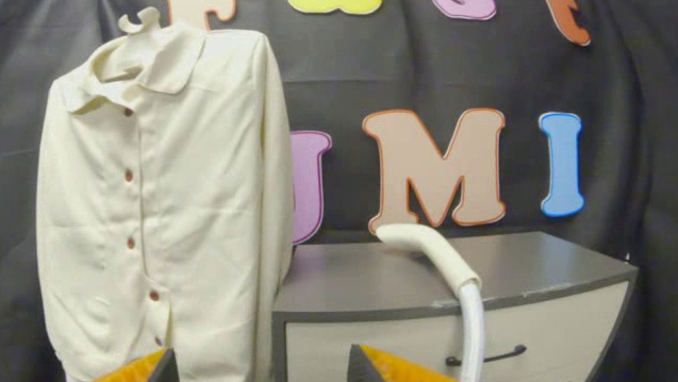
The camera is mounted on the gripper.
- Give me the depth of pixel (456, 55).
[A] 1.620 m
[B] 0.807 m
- B
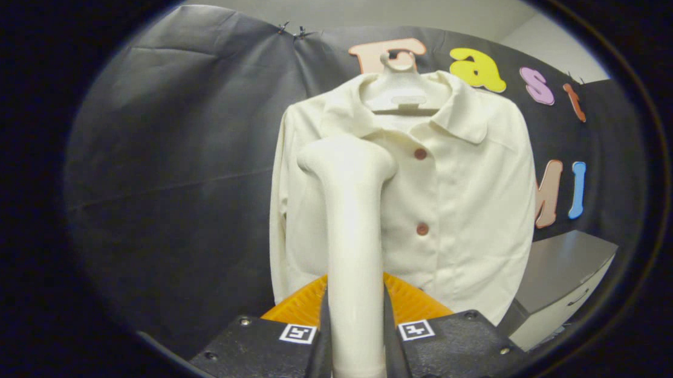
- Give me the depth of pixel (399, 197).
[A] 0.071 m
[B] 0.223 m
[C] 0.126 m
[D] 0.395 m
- B
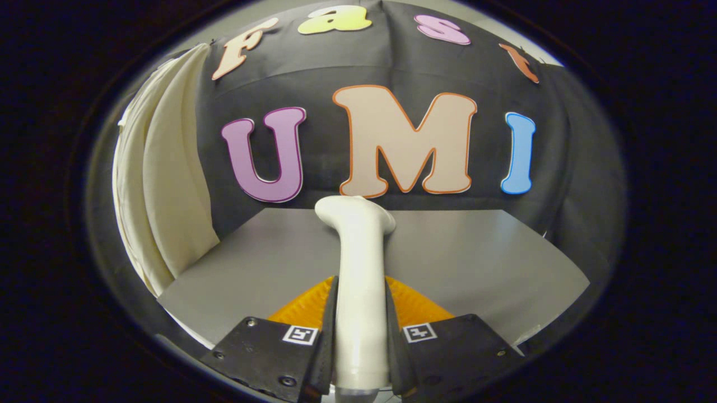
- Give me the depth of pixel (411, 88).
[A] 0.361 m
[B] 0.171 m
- A
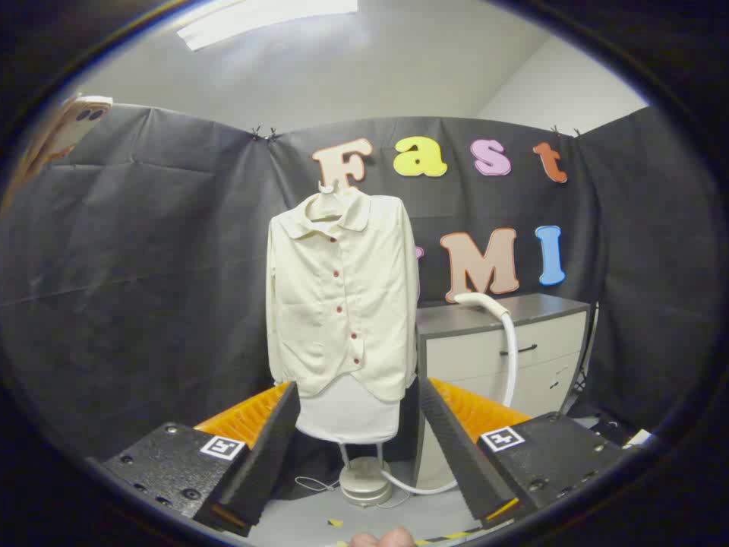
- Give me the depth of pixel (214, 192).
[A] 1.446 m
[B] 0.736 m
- B
